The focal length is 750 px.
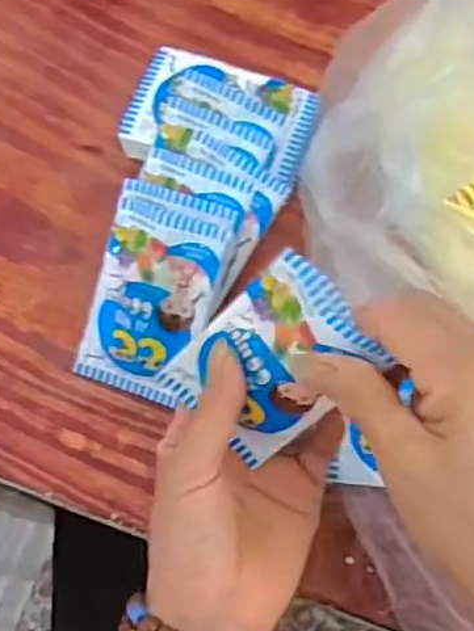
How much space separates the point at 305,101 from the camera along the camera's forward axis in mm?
459

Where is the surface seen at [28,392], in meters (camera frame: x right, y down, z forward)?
(-0.120, 0.045, 0.428)

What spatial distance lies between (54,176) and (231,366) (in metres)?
0.21

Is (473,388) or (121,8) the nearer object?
(473,388)

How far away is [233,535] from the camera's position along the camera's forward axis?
1.045 ft

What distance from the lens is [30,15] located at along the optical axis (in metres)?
0.51

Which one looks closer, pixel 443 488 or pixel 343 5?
pixel 443 488

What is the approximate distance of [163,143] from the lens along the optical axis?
439 millimetres

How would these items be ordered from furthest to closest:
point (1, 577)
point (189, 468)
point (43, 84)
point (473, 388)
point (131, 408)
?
point (1, 577) > point (43, 84) > point (131, 408) > point (189, 468) > point (473, 388)

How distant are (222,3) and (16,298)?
0.24m

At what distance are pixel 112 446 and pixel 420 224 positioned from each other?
0.670ft

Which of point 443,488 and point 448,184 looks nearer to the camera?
point 443,488

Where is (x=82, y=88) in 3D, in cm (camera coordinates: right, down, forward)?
(-10.1, -14.8, 49.6)

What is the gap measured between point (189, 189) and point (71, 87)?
0.445 feet

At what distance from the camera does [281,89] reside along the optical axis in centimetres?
45.9

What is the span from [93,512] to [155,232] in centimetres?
15.6

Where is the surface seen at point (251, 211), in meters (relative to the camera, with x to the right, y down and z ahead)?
(0.008, -0.058, 0.424)

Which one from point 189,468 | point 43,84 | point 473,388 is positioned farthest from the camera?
point 43,84

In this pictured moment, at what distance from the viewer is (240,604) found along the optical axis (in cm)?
31.2

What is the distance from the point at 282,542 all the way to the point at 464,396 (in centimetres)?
12.7

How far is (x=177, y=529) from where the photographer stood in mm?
319

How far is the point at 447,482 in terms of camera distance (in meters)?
0.26

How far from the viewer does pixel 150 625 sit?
304 mm
